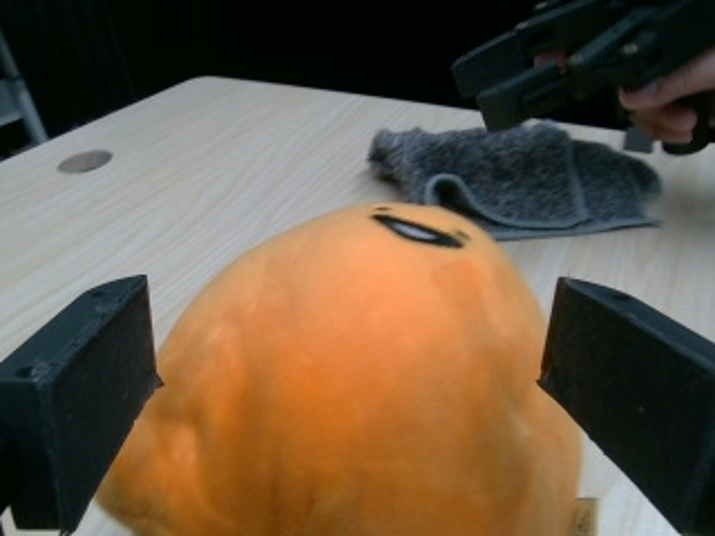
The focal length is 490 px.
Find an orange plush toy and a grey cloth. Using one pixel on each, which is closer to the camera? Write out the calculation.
Orange plush toy: pixel (349, 416), depth ≈ 8.8 cm
Grey cloth: pixel (537, 184), depth ≈ 33.1 cm
Compare the depths: 8.8 < 33.1
Closer: orange plush toy
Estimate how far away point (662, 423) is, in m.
0.071
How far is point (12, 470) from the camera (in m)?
0.063
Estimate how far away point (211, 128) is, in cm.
49.6
